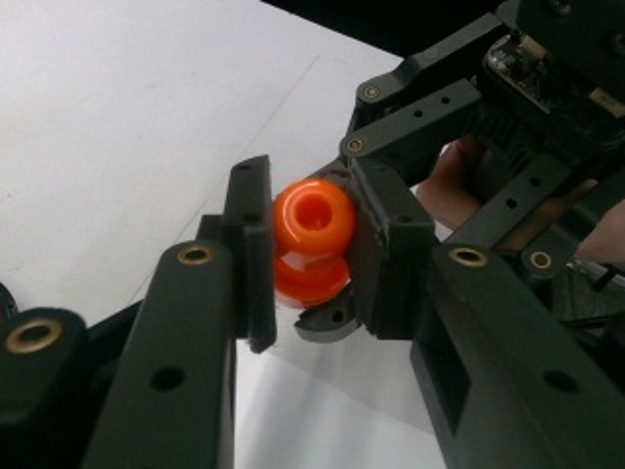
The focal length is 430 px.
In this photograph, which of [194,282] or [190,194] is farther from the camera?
[190,194]

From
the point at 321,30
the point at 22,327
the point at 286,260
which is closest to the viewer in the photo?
the point at 22,327

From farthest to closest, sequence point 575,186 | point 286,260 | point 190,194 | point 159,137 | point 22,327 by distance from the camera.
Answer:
point 159,137 > point 190,194 > point 575,186 > point 286,260 > point 22,327

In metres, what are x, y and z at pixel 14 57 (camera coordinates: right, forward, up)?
(-0.202, 0.271, 0.120)

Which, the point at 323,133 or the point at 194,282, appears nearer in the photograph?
the point at 194,282

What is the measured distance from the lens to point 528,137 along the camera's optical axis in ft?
0.453

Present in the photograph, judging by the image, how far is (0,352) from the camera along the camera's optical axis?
5.5 centimetres

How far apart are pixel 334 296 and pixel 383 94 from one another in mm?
72

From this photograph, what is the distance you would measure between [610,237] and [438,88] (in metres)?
0.083

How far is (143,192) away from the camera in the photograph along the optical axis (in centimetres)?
23.2

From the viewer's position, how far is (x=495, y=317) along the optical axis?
0.066 m

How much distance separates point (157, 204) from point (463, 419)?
20.1 centimetres

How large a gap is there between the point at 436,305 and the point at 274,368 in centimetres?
12.9

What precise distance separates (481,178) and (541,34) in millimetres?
70

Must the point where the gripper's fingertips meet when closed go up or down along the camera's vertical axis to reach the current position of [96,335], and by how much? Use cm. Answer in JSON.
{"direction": "down", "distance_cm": 2.2}

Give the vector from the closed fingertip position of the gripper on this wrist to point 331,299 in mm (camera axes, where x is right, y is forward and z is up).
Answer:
(9, 8, -22)

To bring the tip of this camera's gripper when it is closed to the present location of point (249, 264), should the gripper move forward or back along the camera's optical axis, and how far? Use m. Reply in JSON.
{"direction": "back", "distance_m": 0.021}

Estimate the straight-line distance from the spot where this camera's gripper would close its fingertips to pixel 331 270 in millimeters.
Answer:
17

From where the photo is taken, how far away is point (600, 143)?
0.122m

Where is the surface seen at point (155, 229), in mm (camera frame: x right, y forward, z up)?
(-84, 219, 3)

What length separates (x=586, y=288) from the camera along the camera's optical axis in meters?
1.347

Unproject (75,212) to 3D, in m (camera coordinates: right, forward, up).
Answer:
(-0.124, 0.211, 0.012)

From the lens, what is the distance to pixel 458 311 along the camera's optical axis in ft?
0.231

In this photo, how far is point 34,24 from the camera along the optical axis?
0.298 meters

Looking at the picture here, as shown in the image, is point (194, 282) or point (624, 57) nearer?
point (194, 282)

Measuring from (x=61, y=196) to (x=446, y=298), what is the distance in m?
0.212

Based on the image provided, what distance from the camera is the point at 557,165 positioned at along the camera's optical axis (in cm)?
12.8
